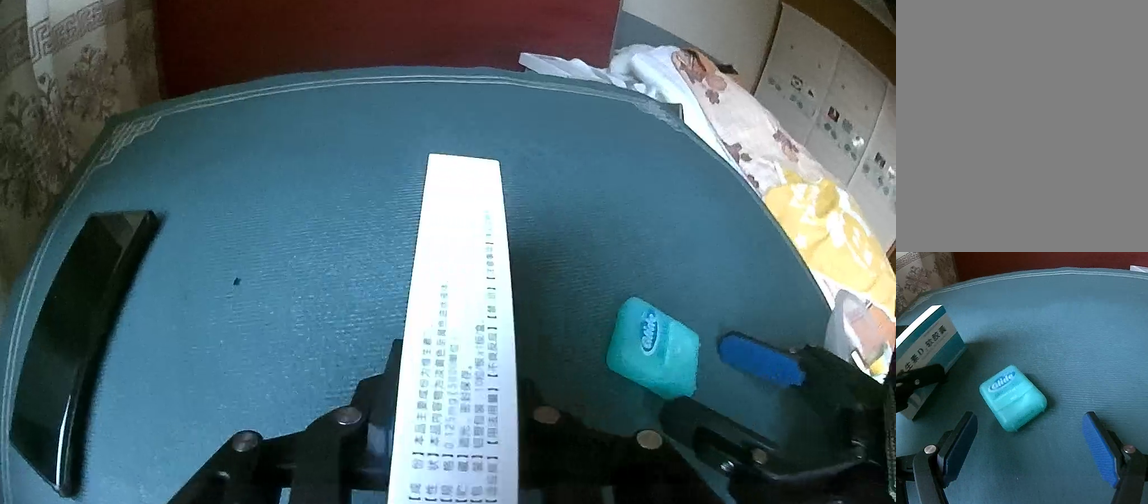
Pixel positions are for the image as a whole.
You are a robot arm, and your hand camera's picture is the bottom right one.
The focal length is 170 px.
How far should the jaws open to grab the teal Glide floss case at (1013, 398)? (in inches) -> 1.4 inches
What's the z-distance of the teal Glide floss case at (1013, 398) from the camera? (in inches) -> 4.8 inches
